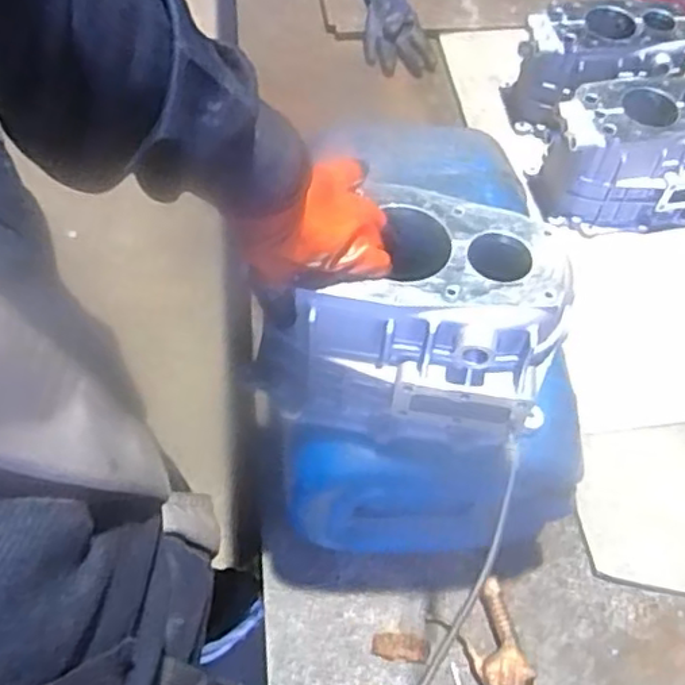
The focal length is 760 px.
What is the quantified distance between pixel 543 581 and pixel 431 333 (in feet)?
1.334

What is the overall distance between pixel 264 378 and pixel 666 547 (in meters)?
0.507

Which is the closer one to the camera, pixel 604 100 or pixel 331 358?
pixel 331 358

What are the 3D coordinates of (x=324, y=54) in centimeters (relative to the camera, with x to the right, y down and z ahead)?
(-3.1, -50.7, 132.5)

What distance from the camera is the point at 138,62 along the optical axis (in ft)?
1.209

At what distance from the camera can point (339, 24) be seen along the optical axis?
1.341 metres

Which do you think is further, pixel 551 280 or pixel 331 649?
pixel 331 649

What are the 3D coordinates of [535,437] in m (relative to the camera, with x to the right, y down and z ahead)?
(0.173, 0.085, 0.676)

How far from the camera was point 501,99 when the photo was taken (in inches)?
48.37

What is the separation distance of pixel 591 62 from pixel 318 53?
0.481m

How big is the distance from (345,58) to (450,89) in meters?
0.192

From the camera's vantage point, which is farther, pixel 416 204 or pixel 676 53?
pixel 676 53

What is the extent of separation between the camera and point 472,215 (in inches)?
24.00

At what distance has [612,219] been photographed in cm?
107.7

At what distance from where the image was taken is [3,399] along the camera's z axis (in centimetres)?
18.9

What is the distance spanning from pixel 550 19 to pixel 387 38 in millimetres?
314

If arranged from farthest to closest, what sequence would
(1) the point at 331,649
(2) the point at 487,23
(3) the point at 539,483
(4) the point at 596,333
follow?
1. (2) the point at 487,23
2. (4) the point at 596,333
3. (1) the point at 331,649
4. (3) the point at 539,483

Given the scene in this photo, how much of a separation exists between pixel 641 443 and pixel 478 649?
0.320 meters

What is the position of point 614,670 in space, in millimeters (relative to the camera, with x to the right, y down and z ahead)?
(283, 341, 787)

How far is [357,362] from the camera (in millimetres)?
609

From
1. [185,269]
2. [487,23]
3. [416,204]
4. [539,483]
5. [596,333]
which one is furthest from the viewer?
[185,269]

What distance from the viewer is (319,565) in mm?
868

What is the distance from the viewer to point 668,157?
99.9 centimetres
